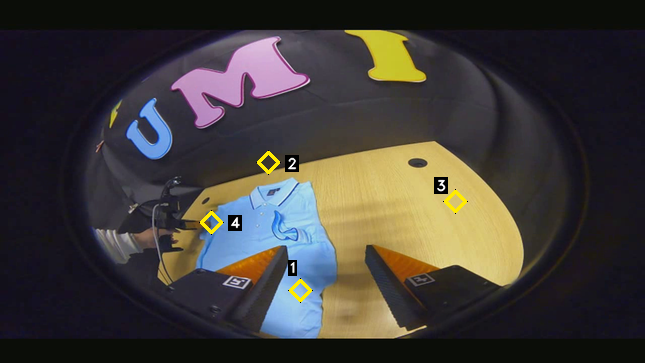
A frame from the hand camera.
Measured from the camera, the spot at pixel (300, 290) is 0.228 m away.
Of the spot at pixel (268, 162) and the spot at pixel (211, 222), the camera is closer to the spot at pixel (211, 222).
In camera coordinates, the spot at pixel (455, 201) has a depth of 0.282 m.
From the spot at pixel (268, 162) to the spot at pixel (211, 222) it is 0.330 m.
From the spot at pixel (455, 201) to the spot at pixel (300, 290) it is 0.393 m.
